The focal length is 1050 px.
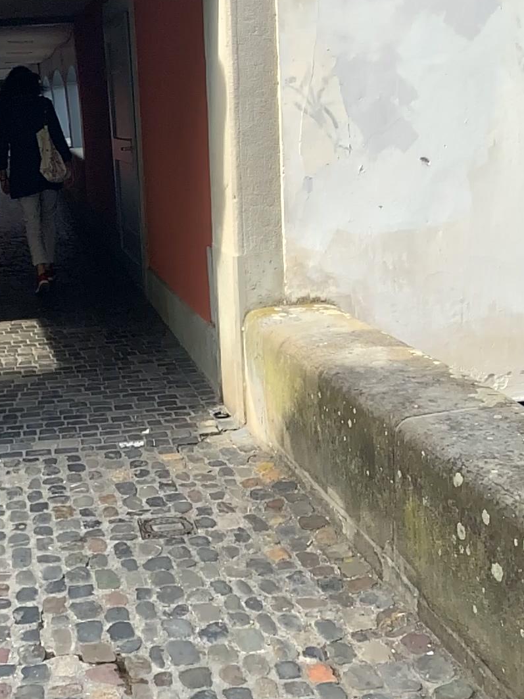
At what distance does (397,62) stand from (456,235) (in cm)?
80

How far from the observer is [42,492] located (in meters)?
4.06

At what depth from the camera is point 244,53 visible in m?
4.48

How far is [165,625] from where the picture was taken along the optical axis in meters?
3.08

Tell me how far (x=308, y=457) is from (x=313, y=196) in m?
1.30

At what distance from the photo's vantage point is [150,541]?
11.9 feet

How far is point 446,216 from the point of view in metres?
4.81

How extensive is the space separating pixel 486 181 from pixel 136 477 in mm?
2063

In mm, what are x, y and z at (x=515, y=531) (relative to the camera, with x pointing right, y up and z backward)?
(588, -424, -2463)

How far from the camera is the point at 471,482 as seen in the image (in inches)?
105

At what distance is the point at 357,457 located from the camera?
11.3 ft

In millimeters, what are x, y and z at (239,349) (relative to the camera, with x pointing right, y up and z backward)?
(-100, 0, -4664)

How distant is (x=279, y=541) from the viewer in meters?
3.64

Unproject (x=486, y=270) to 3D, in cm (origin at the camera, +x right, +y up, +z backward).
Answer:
(102, 36, -491)

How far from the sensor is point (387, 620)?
10.2 ft
